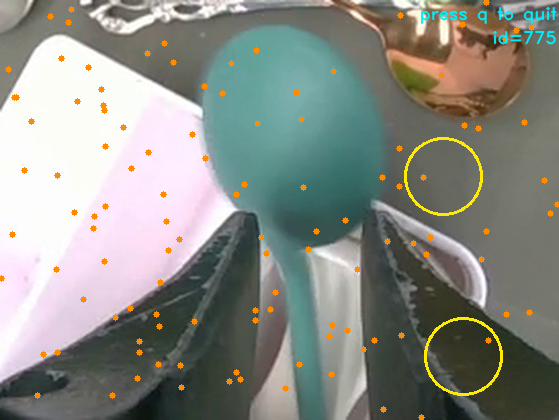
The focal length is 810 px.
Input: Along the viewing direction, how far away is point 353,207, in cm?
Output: Somewhere near 15.3 cm.
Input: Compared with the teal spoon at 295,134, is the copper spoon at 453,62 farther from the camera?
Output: yes
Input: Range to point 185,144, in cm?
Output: About 24.8 cm.
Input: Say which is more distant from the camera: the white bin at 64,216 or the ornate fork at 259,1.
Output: My answer is the ornate fork.
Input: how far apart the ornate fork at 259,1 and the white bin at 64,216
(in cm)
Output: Best guess: 11.5 cm.
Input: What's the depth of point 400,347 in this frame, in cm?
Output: About 8.9 cm.
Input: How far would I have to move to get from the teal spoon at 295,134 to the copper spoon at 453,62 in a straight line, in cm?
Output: It comes to 13.3 cm.
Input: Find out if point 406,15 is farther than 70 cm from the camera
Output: no
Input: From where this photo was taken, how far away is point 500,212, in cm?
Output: Around 27.9 cm.
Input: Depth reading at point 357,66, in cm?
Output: Depth: 29.4 cm.
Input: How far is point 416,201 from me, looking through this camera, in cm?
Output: Estimated at 28.6 cm.
